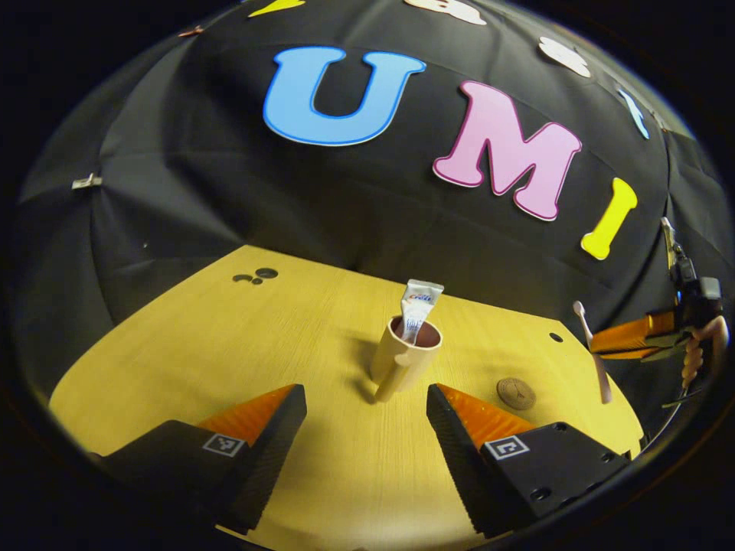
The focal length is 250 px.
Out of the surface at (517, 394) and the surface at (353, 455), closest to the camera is the surface at (353, 455).
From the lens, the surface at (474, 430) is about 8 cm away.
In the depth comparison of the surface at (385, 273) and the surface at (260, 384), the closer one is the surface at (260, 384).
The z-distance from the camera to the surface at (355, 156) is 46 cm.
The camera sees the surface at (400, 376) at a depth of 24 cm.
